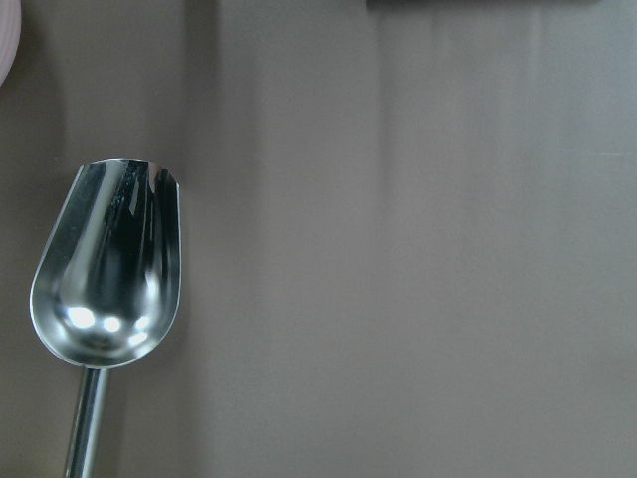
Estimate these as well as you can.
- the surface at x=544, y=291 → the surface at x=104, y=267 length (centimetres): 35
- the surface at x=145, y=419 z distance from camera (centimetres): 36
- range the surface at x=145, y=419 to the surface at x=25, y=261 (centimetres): 15
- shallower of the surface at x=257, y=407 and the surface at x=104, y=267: surface at x=104, y=267
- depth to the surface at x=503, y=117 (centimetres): 38
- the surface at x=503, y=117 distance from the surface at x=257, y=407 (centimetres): 31
